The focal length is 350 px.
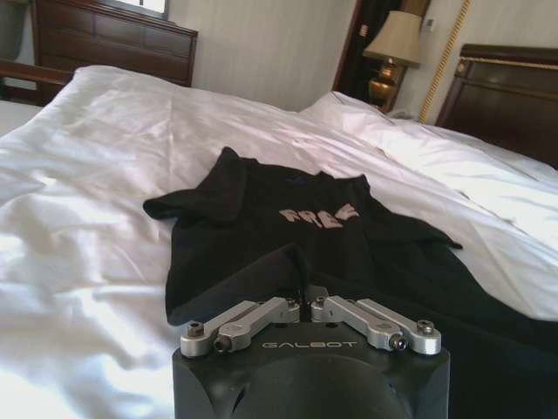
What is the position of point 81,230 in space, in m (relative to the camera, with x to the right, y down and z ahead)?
(-0.226, 0.017, 0.388)

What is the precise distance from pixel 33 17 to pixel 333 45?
8.613ft

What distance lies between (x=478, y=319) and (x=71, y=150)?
0.673 m

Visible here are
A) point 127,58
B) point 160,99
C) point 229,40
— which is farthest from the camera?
point 229,40

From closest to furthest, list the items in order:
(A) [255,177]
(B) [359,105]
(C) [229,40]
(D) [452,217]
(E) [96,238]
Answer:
(E) [96,238] → (A) [255,177] → (D) [452,217] → (B) [359,105] → (C) [229,40]

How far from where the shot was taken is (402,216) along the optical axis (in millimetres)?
660

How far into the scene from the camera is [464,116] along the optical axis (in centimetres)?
214.5

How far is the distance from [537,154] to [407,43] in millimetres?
1193

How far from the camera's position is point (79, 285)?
318 millimetres

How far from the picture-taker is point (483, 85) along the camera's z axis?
2.025m

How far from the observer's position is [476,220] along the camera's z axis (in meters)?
0.771

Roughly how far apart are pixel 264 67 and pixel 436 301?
3485mm

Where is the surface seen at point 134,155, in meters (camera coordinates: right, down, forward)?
(-0.263, -0.107, 0.618)

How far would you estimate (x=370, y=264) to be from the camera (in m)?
0.479

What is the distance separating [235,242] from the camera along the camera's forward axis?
427 mm

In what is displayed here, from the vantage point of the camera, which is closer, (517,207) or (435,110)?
(517,207)

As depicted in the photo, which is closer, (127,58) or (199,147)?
(199,147)

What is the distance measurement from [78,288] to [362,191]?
0.565 metres

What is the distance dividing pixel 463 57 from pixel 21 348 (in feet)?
8.396

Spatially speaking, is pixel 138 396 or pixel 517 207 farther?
pixel 517 207

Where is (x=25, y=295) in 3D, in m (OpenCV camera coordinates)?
(-0.217, 0.069, 0.290)

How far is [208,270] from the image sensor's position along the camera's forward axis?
1.218 feet

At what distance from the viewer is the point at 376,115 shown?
1371 mm
